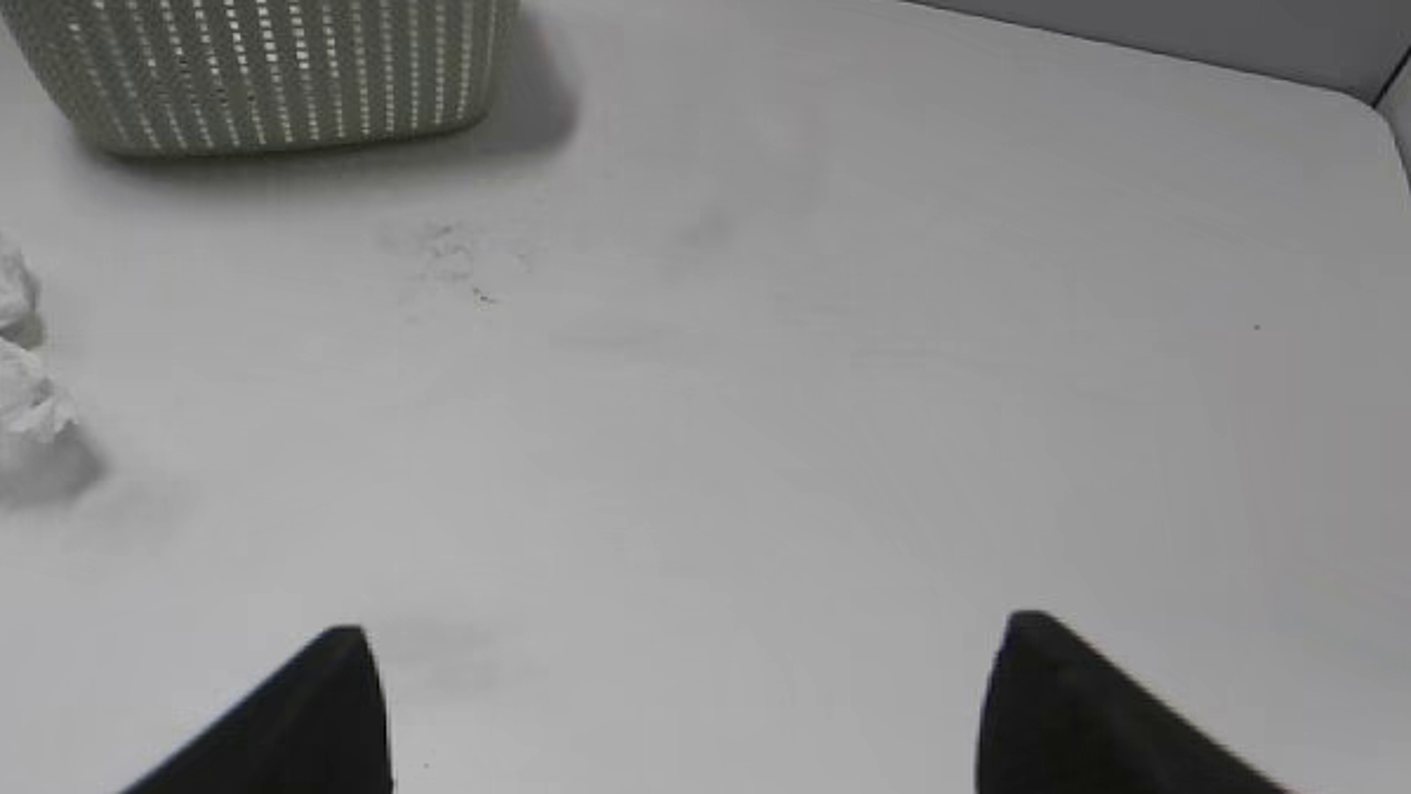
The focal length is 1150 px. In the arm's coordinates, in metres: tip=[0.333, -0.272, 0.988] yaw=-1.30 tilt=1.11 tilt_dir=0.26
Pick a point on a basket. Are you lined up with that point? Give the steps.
Basket: at (220, 53)
Where the gripper would land, going straight down: below the image
Gap right in the image ≈ -0.169 m
Gap up in the image ≈ 0.349 m
Image right, in the arm's axes = (cos(yaw), sin(yaw)) = (cos(-1.30), sin(-1.30)) = (0.267, -0.964)
Image up, in the arm's axes = (-sin(yaw), cos(yaw)) = (0.964, 0.267)
Move = gap right × image right + gap up × image up = -0.169 × (0.267, -0.964) + 0.349 × (0.964, 0.267) = (0.291, 0.256) m
New position = tip + move = (0.333, -0.272) + (0.291, 0.256) = (0.624, -0.016) m
Distance to move = √(0.291² + 0.256²) = 0.388 m
Lined up (within 0.02 m)? 0.388 ≥ 0.02, so no
